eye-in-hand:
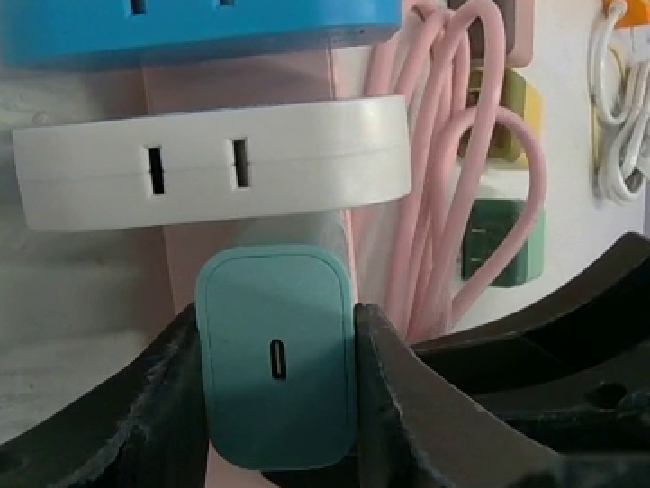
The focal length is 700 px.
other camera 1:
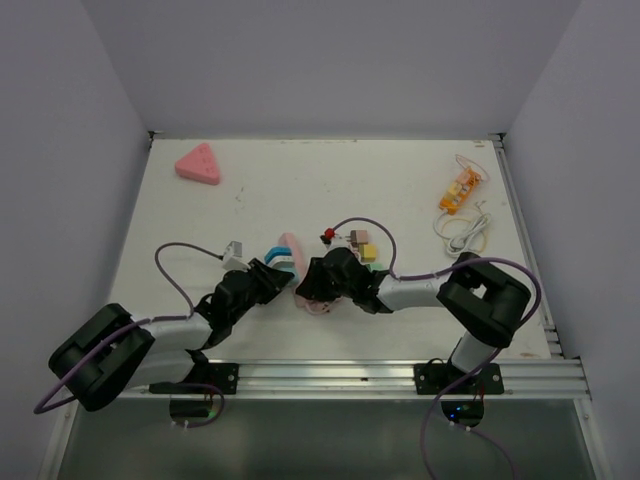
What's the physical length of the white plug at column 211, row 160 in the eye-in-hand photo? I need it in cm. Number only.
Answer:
6.3
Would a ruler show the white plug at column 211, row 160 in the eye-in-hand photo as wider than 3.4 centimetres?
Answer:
No
